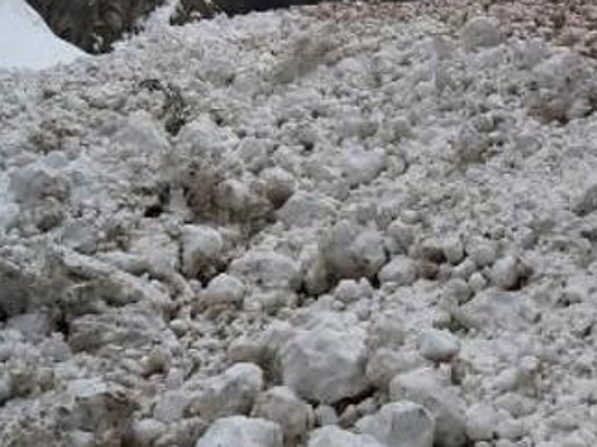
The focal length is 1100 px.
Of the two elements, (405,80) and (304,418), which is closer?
(304,418)

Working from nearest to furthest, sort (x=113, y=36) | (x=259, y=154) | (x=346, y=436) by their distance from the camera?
(x=346, y=436)
(x=259, y=154)
(x=113, y=36)

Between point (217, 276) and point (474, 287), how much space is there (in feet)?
5.57

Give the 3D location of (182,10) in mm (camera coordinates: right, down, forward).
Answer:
(-4824, -8951, 46924)

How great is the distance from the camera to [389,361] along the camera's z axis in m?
5.50

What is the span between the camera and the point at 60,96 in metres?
9.25

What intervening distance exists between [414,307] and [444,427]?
4.23ft

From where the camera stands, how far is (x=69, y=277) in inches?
266

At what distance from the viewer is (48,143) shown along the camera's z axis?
8.50 meters

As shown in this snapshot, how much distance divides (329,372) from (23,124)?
4.15 metres

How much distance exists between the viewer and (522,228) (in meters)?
6.79

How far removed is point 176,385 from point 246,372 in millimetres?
562

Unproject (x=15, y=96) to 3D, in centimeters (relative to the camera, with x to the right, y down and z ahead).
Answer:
(-225, -102, 922)

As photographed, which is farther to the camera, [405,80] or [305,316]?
[405,80]

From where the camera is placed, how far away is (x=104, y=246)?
731 centimetres

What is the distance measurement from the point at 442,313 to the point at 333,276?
0.95m

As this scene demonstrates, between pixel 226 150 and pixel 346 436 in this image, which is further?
pixel 226 150

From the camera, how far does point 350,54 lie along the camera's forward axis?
10188 millimetres

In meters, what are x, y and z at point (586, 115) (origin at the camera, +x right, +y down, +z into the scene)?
(2.16, -0.81, 8.09)

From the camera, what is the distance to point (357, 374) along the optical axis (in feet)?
18.1

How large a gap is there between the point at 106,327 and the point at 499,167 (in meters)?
2.91

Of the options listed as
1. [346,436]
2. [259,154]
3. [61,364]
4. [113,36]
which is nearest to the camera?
[346,436]

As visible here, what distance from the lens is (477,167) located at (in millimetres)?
7710
